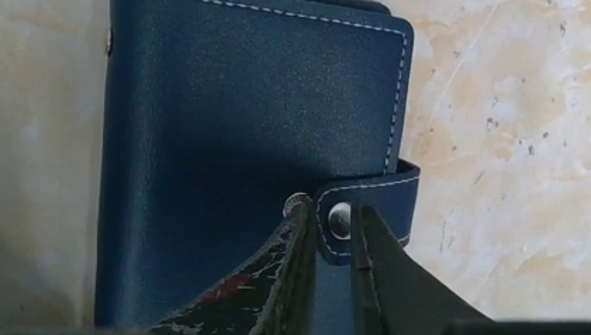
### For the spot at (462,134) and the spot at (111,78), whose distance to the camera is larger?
spot at (462,134)

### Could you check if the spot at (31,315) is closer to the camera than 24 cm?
Yes.

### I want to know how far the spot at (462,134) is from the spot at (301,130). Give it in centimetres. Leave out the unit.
6.3

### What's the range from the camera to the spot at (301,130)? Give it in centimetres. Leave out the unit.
15.4

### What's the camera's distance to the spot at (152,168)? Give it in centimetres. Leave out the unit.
14.7

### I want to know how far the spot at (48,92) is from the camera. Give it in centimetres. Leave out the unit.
14.8

